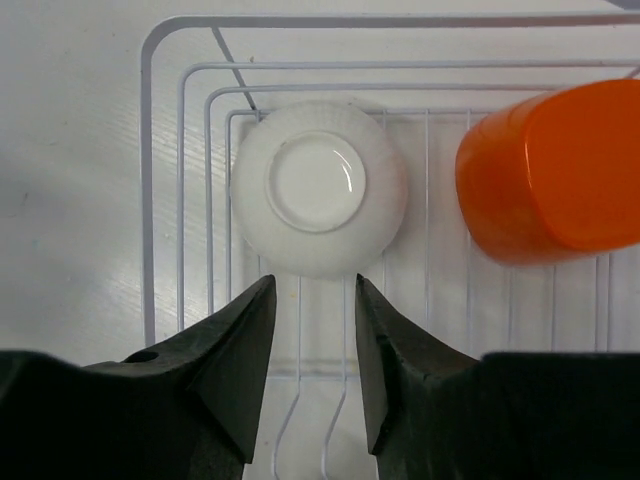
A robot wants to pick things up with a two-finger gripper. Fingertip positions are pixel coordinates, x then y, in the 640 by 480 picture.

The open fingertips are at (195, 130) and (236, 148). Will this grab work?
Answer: Yes

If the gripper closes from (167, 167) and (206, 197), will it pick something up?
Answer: No

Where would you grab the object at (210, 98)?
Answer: [[194, 120], [236, 149]]

